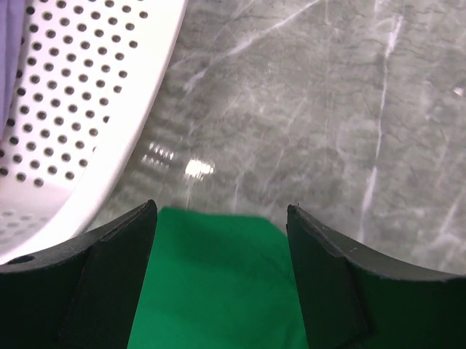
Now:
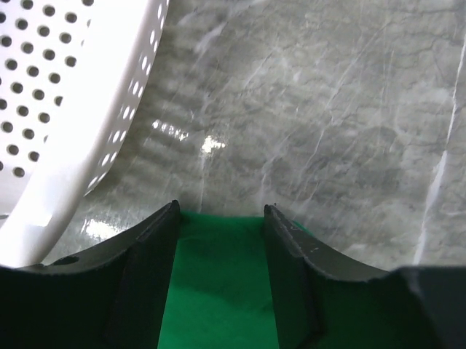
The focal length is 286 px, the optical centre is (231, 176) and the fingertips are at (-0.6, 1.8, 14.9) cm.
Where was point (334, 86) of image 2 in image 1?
[290, 117]
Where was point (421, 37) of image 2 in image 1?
[353, 82]
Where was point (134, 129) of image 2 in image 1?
[136, 148]
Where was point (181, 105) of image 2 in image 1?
[172, 130]
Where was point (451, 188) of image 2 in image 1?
[381, 195]
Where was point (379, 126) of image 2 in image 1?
[325, 147]
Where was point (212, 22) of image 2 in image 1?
[197, 67]
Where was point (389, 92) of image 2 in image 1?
[331, 122]
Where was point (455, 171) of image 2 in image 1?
[383, 182]
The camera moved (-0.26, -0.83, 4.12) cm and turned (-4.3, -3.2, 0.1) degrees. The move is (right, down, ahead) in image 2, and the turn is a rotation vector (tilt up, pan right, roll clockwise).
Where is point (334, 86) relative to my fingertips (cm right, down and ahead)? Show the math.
Match in image 1: (290, 117)
Lens distortion: small
Corrected for the turn = (290, 117) rotated by (4.3, 3.2, -0.1) degrees = (308, 93)
Shift in x = 308 − 334 = -26 px
Pixels from centre = 308 − 231 = 77 px
Depth = (focal length × move right − pixels from centre × move ahead) / shift = (286 × (-0.26) − 77 × 4.12) / (-26) = (-74.36 − 317.24) / (-26) = -391.6 / (-26) = 15.1 cm
Right of the camera = (x − centre x) × depth / focal length = (334 − 231) × 15.1 / 286 = 5.4 cm
Down from the camera = (y − centre y) × depth / focal length = (86 − 176) × 15.1 / 286 = -4.8 cm
Offset = (right, down, depth) − fingertips = (5.4, -4.8, 15.1) − (-0.6, 1.8, 14.9) = (6.0, -6.6, 0.2) cm
Between the fingers? no
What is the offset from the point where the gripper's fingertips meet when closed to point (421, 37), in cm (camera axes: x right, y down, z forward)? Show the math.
Match in image 1: (353, 82)
Lens distortion: small
Corrected for the turn = (353, 82) rotated by (4.3, 3.2, -0.1) degrees = (376, 54)
Shift in x = 376 − 421 = -45 px
Pixels from centre = 376 − 231 = 145 px
Depth = (focal length × move right − pixels from centre × move ahead) / shift = (286 × (-0.26) − 145 × 4.12) / (-45) = (-74.36 − 597.4) / (-45) = -671.76 / (-45) = 14.9 cm
Right of the camera ≈ 10.0 cm
Down from the camera ≈ -7.4 cm
Offset = (right, down, depth) − fingertips = (10.0, -7.4, 14.9) − (-0.6, 1.8, 14.9) = (10.6, -9.2, 0.0) cm
Between the fingers? no
